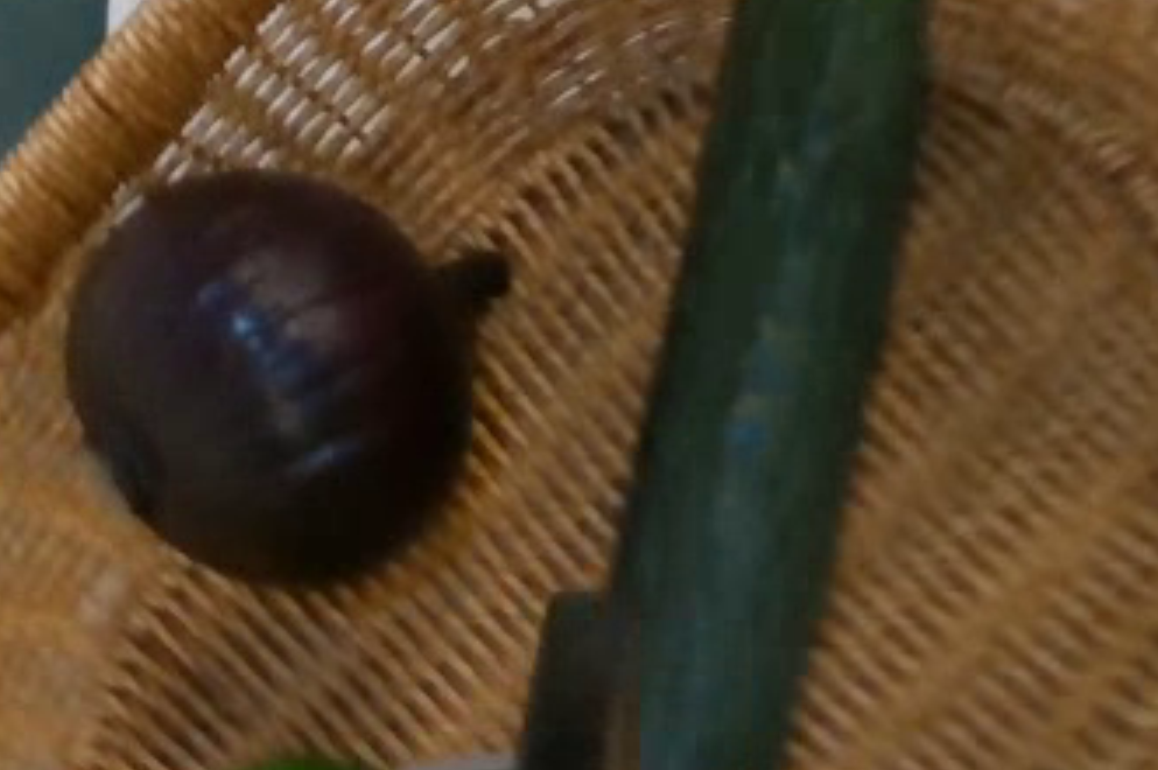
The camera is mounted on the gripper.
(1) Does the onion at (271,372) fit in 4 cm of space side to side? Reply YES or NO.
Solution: NO
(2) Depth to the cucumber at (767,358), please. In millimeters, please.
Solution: 363 mm, roughly.
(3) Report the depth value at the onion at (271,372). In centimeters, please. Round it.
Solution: It's 37 cm away.
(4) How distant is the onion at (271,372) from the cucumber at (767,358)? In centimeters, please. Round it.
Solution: roughly 9 cm
